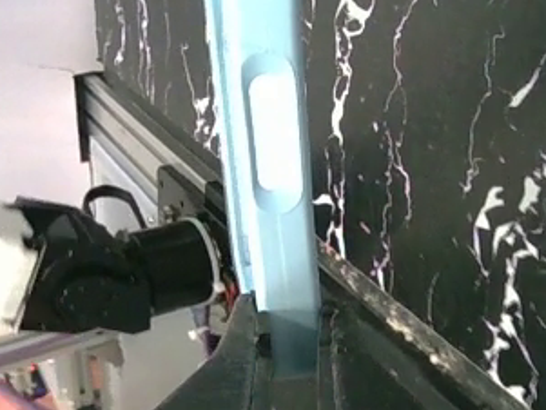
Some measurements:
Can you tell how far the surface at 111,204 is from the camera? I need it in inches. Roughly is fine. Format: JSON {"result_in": 29}
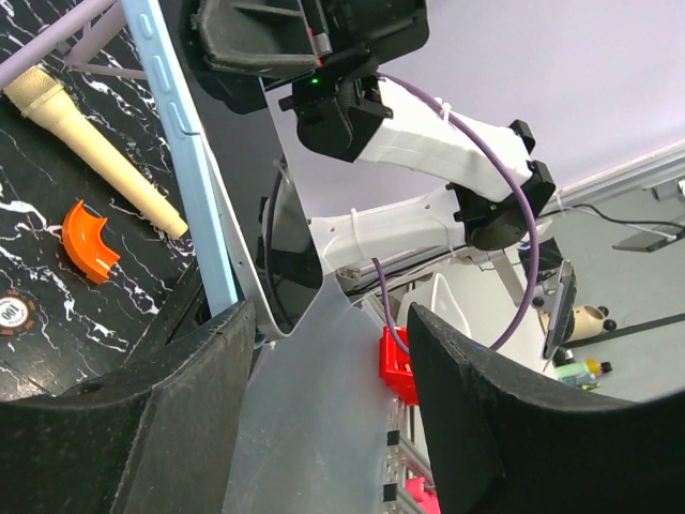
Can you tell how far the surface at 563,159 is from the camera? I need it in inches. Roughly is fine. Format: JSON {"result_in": 29}
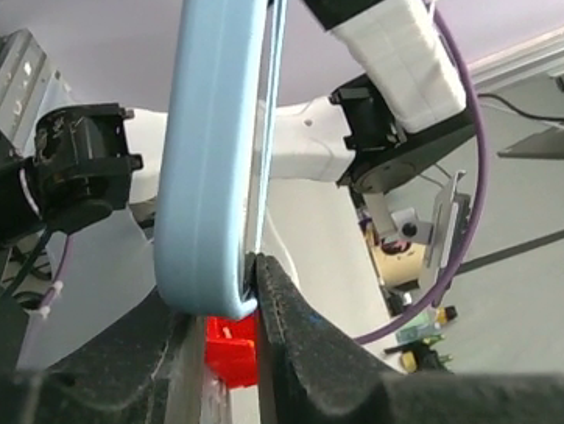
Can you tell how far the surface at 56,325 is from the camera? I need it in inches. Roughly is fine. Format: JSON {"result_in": 22}
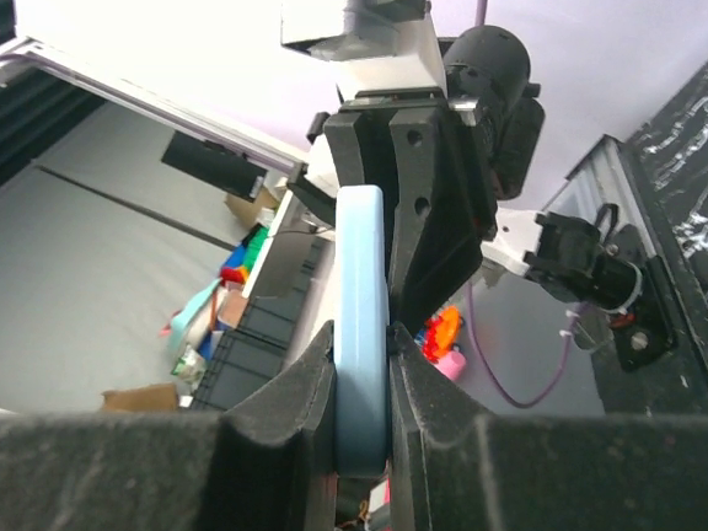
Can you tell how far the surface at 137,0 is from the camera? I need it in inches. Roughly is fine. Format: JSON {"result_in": 29}
